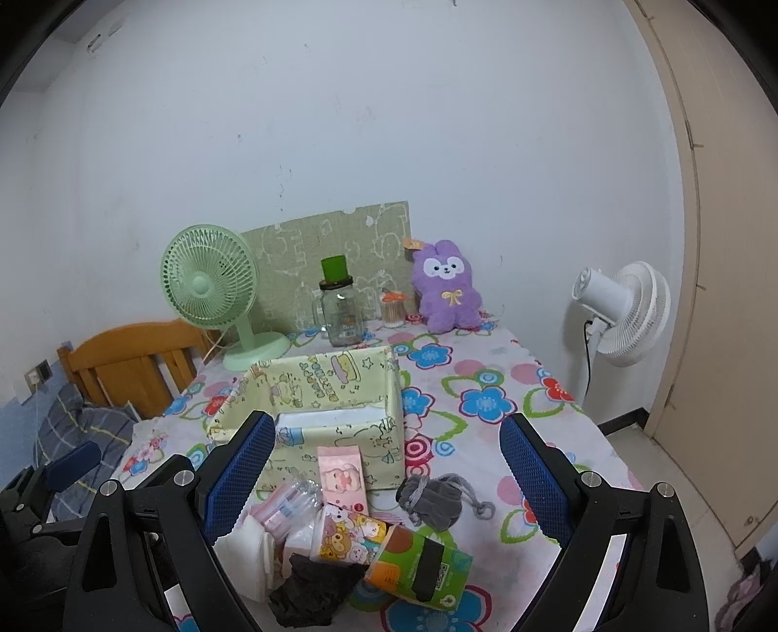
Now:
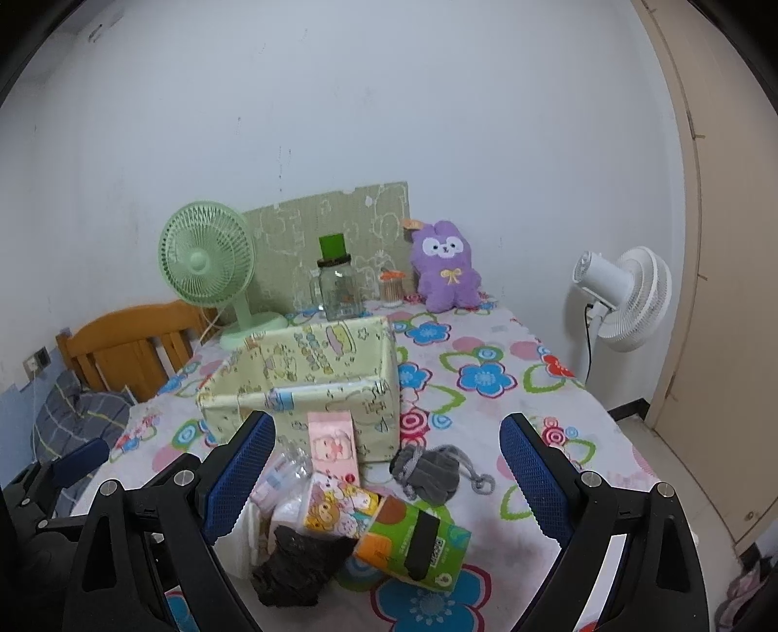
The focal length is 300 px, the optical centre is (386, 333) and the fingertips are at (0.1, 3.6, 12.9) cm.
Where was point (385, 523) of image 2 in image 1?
[394, 552]
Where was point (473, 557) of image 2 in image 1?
[475, 578]
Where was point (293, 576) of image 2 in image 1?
[309, 600]
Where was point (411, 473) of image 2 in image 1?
[416, 502]
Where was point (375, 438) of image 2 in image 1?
[382, 469]
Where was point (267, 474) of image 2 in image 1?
[279, 503]
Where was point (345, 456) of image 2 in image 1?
[354, 487]
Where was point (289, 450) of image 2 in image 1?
[300, 481]
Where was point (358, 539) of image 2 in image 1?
[368, 565]
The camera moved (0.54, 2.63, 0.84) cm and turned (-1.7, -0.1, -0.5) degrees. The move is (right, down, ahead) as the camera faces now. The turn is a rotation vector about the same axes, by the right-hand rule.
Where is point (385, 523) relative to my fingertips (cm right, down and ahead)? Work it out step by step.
Same point in image 1: (394, 552)
Lens distortion: too large to triangulate
Estimated depth ≈ 17.2 cm
Right of the camera ≈ -0.1 cm
Down from the camera ≈ 12.8 cm
From the fingertips = (right, down, depth) - fingertips = (-0.1, 12.8, 17.2) - (0.1, 3.6, 12.9) = (-0.2, 9.2, 4.3) cm
Is that point where the fingertips would close? no
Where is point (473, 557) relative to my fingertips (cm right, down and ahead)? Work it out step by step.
Same point in image 1: (475, 578)
Lens distortion: too large to triangulate
Estimated depth ≈ 17.5 cm
Right of the camera ≈ 6.6 cm
Down from the camera ≈ 17.2 cm
From the fingertips = (right, down, depth) - fingertips = (6.6, 17.2, 17.5) - (0.1, 3.6, 12.9) = (6.5, 13.6, 4.6) cm
Is that point where the fingertips would close? no
